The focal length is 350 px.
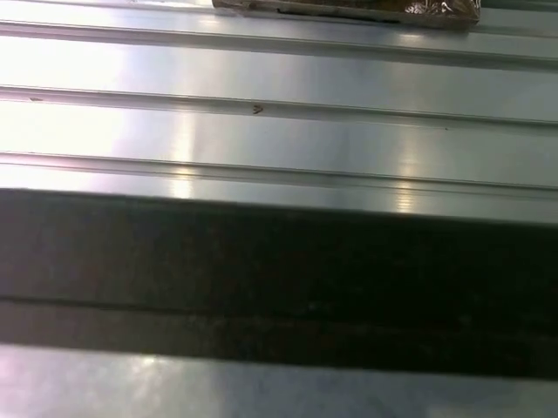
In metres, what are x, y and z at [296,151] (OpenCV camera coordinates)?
(0.012, -0.036, 0.201)

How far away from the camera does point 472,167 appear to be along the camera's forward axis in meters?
0.20

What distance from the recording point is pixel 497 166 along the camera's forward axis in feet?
0.66

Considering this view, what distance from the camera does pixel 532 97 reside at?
0.20m

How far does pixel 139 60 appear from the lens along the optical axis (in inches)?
8.09

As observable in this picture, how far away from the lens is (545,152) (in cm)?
20.1

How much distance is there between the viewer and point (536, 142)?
0.20m

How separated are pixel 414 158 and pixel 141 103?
16.4 cm

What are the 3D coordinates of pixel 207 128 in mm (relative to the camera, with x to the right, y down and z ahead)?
(-40, -50, 203)

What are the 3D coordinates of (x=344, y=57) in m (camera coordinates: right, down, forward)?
(0.041, -0.093, 0.206)

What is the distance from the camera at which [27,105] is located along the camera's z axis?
0.20 meters

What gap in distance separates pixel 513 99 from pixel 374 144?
0.291ft

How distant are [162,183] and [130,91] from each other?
59 millimetres

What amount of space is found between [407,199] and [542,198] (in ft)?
0.26

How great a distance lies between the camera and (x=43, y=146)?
19.9 cm

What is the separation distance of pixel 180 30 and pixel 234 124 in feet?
0.22

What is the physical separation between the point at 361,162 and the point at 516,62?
11.4 cm

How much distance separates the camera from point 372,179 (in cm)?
20.0
